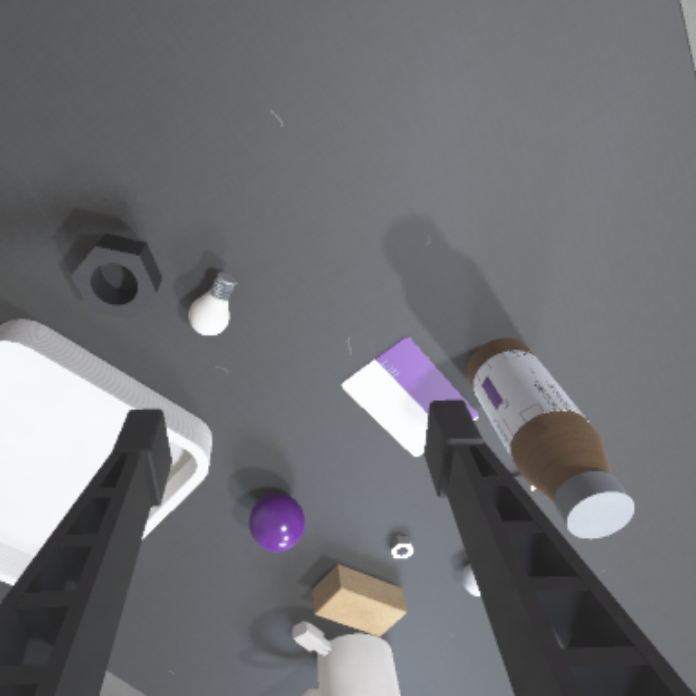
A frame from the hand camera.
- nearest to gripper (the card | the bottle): bottle
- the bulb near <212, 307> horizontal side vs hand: left
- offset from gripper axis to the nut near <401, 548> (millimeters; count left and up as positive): [-88, -276]
